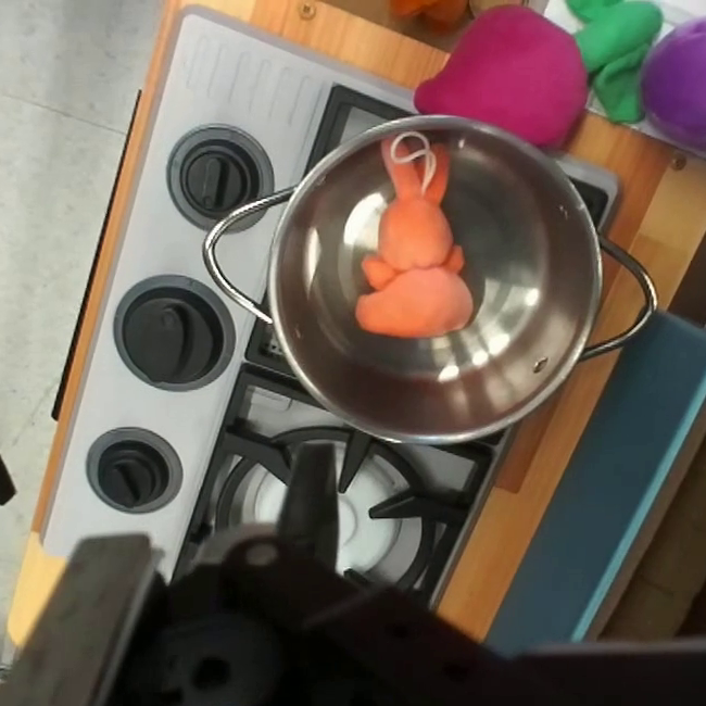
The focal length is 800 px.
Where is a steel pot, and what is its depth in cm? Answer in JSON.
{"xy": [452, 387], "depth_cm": 33.7}
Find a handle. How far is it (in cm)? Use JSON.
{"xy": [273, 199], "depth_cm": 29.7}
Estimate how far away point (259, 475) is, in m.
0.385
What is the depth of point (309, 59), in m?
0.337
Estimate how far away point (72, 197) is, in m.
0.806
